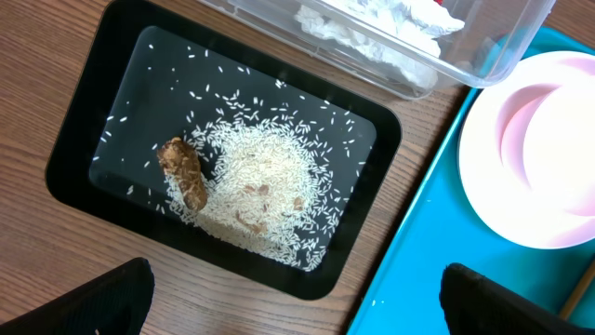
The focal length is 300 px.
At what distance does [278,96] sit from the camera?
0.289m

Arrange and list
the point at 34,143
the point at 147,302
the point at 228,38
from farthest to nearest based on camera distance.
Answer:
the point at 34,143, the point at 228,38, the point at 147,302

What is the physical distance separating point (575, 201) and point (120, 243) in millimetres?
441

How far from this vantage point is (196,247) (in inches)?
11.42

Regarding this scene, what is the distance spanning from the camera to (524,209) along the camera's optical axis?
0.301m

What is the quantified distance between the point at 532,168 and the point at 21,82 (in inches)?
19.12

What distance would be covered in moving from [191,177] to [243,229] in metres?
0.073

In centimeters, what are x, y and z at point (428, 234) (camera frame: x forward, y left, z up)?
(30.8, -13.3, -6.8)

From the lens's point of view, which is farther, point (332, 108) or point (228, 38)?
point (332, 108)

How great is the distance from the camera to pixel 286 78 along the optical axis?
0.933 ft

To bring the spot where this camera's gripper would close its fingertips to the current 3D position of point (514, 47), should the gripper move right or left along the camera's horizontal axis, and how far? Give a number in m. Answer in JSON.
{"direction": "right", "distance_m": 0.141}

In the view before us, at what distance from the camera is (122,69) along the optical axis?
280 millimetres

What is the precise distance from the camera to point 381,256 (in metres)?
0.311

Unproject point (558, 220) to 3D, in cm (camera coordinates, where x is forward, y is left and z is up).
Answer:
(29.9, -26.0, -5.2)

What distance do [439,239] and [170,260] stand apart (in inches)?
10.85

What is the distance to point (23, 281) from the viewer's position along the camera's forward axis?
304 mm

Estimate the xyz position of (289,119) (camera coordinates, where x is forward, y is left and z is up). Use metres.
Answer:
(0.291, 0.008, 0.047)

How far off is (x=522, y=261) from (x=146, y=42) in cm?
43.7

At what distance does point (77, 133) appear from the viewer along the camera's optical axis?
0.267 meters

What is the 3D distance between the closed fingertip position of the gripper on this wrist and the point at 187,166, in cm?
20.2

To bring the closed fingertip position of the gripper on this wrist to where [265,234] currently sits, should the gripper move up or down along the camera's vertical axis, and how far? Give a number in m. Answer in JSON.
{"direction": "down", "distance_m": 0.032}

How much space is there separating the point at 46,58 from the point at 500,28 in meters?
0.391

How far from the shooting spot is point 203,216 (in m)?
0.297

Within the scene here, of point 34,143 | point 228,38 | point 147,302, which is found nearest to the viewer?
point 147,302

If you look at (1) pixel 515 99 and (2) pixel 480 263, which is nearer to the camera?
(1) pixel 515 99

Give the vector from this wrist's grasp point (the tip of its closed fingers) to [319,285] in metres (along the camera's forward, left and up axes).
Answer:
(0.195, -0.021, -0.079)
